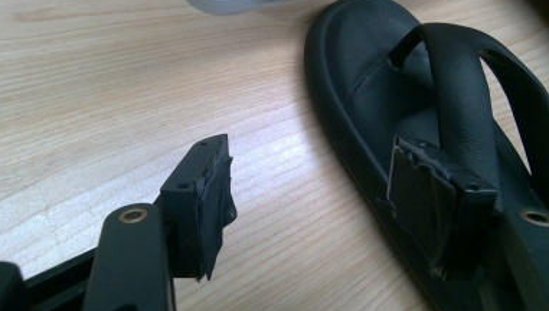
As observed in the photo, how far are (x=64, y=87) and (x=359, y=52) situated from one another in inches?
6.70

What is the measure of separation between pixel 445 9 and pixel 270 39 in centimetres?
17.6

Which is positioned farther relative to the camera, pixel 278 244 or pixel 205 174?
pixel 278 244

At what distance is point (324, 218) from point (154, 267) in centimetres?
12.6

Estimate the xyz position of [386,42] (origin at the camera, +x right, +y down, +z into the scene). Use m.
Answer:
(0.077, -0.077, 0.212)

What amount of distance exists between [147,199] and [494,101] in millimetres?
263

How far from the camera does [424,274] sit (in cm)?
15.8

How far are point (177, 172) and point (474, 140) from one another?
13.7 centimetres

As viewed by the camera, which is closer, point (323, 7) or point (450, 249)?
point (450, 249)

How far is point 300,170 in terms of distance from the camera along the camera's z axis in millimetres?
178

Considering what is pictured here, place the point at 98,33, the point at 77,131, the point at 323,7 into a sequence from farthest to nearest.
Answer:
the point at 323,7 → the point at 98,33 → the point at 77,131

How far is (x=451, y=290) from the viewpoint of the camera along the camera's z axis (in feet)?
0.49

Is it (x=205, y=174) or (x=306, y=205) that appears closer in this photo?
(x=205, y=174)

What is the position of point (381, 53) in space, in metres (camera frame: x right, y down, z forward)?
(0.071, -0.068, 0.207)

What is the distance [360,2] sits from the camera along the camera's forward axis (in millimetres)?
214

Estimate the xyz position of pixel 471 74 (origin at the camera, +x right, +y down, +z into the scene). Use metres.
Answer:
(0.100, -0.041, 0.155)

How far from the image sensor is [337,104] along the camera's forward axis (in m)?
0.18

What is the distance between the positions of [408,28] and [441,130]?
102 millimetres

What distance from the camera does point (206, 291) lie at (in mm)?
143

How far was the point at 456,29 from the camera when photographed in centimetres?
17.2

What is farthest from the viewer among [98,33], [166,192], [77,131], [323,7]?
[323,7]

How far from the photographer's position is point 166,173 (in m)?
0.16

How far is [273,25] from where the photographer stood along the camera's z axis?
0.21 m
